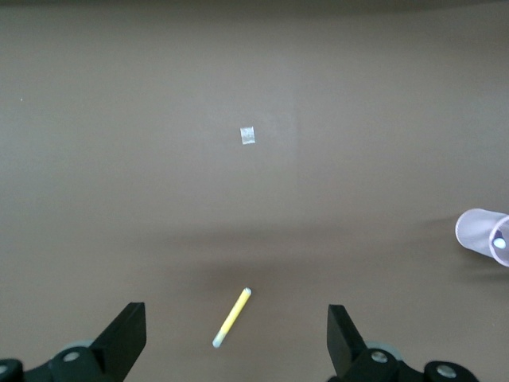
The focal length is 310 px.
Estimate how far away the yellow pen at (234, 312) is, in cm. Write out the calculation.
Physical size ~ 13.6 cm
Opposite edges: (214, 346), (249, 289)
Size in pixels = sqrt((249 - 214)**2 + (346 - 289)**2) = 67 px
Depth = focal length * physical size / size in pixels = 310 * 13.6 / 67 = 62.9 cm
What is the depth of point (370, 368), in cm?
9.8
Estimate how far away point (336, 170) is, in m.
0.584
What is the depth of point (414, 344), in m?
0.615
